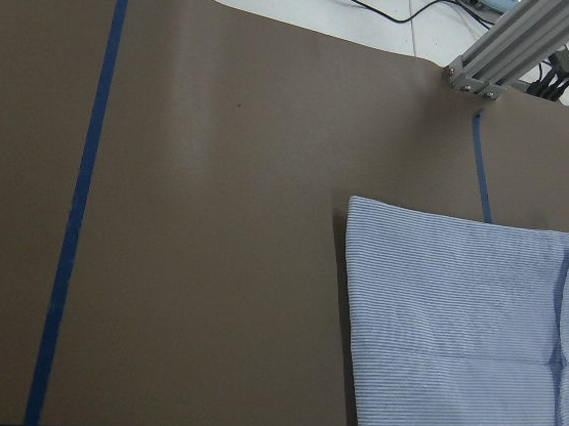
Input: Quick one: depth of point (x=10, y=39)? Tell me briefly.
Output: That's 39.1 cm.
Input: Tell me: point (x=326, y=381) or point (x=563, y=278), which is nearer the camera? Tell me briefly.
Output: It's point (x=326, y=381).
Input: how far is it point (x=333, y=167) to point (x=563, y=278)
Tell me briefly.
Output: Close to 27.8 cm.
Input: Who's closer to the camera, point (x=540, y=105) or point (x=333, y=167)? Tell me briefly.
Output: Point (x=333, y=167) is closest.
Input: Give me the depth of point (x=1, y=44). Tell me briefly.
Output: Approximately 38.6 cm.
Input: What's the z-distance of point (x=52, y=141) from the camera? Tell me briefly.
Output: 37.4 cm from the camera.
